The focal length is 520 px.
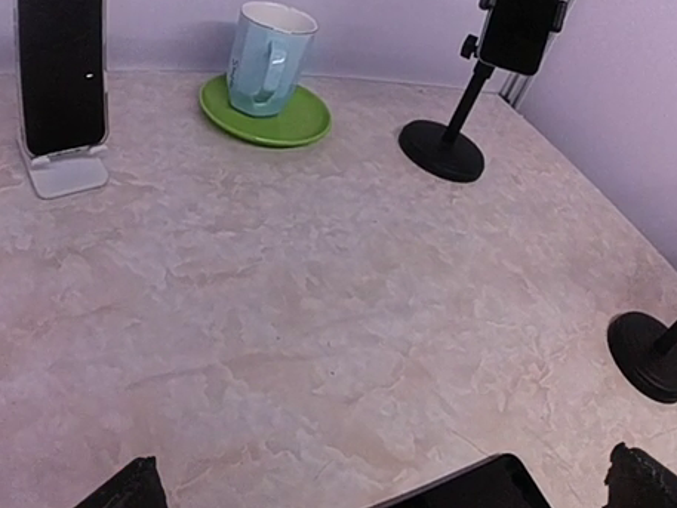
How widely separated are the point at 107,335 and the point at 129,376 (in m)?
0.035

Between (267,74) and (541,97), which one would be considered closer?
(267,74)

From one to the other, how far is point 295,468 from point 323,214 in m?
0.248

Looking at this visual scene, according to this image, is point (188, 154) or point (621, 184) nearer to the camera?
point (188, 154)

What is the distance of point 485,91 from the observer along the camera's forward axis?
900 mm

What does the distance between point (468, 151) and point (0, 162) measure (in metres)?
0.524

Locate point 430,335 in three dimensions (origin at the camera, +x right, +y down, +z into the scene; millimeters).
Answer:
(73, 66, 412)

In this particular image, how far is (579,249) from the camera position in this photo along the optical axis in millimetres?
580

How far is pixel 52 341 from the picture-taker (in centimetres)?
30.3

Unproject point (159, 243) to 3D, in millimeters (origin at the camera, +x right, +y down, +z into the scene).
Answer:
(-140, -7, 393)

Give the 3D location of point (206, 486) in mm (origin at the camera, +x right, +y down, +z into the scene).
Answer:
(-77, 132, 273)

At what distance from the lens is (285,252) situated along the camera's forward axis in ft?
1.407

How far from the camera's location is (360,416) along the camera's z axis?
13.33 inches

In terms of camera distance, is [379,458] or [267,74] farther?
[267,74]

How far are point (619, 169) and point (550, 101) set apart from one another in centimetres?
18.9

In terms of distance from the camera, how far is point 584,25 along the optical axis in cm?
77.7

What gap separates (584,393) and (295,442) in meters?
0.261

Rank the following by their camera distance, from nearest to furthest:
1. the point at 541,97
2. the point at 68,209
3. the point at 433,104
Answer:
the point at 68,209 → the point at 433,104 → the point at 541,97

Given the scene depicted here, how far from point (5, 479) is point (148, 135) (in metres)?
0.349

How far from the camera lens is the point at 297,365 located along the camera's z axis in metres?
0.354

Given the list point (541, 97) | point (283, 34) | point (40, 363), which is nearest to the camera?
point (40, 363)

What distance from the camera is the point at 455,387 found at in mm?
381

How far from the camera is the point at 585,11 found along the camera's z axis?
2.518 ft
